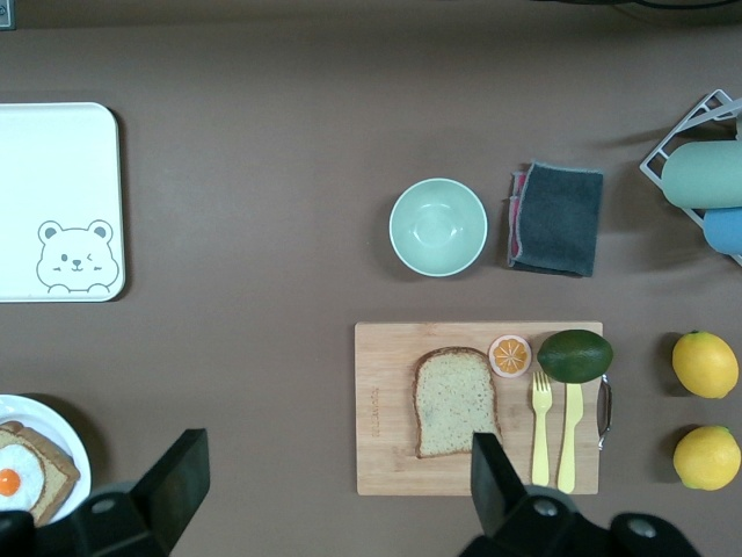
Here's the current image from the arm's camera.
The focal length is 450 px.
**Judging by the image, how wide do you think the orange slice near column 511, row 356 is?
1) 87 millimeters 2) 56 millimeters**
2) 56 millimeters

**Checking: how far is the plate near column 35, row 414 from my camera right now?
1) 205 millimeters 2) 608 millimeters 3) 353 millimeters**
2) 608 millimeters

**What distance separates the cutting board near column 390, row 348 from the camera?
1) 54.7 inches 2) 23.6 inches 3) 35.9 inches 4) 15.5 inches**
2) 23.6 inches

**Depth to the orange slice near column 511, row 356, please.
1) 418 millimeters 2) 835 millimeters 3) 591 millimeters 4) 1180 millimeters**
3) 591 millimeters

